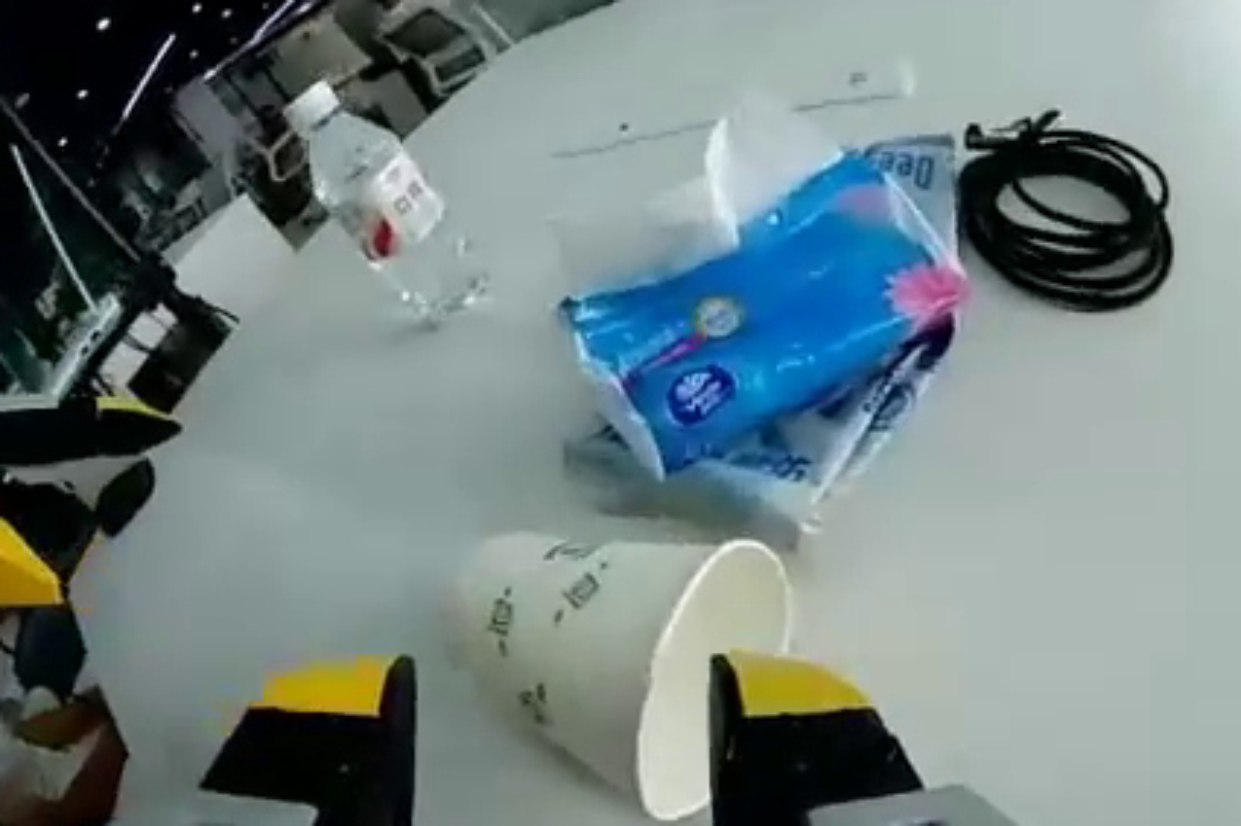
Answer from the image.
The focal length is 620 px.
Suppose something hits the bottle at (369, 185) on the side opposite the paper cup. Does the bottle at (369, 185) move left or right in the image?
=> right
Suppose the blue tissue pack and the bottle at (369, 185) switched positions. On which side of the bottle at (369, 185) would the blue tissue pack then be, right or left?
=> left
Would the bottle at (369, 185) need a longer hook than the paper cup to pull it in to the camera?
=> yes
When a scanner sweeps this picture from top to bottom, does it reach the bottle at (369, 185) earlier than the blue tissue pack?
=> yes
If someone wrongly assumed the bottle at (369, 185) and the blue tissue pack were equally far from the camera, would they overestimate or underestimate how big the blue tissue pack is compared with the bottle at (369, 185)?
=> overestimate
